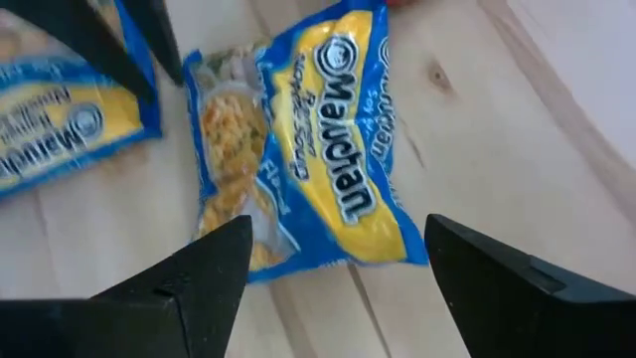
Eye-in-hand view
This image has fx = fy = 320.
What's the depth of point (465, 95) in this frame? Reply in plain English. -> Around 163 mm.
Please give distance of point (443, 74) from point (392, 273). Reply in plain English. -> It comes to 105 mm.
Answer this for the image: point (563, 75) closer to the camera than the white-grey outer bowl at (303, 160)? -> There isn't a white-grey outer bowl in this view.
Could you check if the blue-marked Maruchan packet at (297, 139) is closer to the camera than 300 mm? -> yep
